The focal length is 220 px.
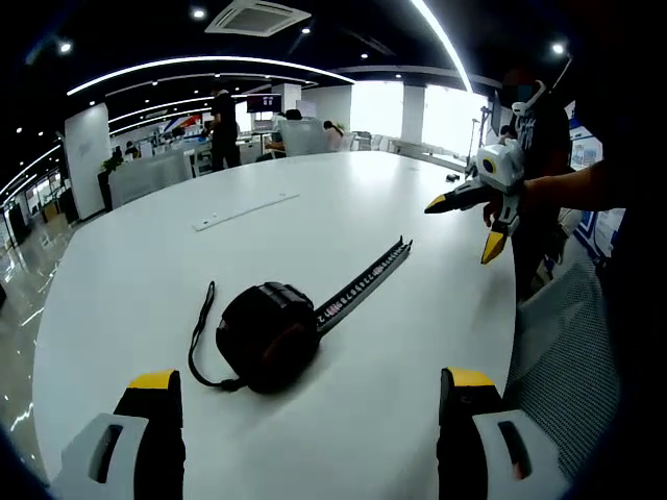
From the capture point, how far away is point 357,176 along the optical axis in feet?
2.656

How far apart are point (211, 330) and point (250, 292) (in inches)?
4.34

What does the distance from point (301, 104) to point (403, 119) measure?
2842mm

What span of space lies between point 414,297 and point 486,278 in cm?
17.2

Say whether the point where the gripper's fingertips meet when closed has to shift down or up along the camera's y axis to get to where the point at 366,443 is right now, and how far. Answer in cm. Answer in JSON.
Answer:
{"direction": "down", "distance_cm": 9.0}

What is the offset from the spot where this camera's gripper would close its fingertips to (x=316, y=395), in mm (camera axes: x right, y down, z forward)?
(-9, 60, 58)

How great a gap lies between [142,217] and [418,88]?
6.113m

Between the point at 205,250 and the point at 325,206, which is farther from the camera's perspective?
the point at 325,206

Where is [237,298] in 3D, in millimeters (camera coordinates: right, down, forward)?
(-64, 27, 158)

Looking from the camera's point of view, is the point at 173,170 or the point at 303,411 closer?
the point at 303,411

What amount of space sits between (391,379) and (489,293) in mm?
238

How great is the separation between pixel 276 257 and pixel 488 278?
1.222 feet

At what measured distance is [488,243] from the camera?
0.231m

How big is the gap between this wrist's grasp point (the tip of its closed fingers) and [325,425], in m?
0.084

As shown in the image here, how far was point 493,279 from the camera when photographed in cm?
31.2

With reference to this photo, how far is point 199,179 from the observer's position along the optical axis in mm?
788

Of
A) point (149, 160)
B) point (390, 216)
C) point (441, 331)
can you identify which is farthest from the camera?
point (149, 160)

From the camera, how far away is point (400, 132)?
15.413 ft

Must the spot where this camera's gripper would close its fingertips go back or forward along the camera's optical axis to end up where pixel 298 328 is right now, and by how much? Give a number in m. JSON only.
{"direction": "forward", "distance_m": 0.052}

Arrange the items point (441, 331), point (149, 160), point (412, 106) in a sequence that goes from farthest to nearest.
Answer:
point (412, 106)
point (149, 160)
point (441, 331)

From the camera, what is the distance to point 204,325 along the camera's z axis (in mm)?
227

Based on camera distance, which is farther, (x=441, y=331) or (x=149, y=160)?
(x=149, y=160)

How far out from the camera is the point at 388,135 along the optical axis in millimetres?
4954

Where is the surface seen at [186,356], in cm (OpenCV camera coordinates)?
(-14.6, 10.0, 18.9)

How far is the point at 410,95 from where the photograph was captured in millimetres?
4047

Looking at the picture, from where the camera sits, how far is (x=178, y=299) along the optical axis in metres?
0.256

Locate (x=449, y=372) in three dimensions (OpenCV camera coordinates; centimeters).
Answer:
(6.3, 5.4, 8.7)
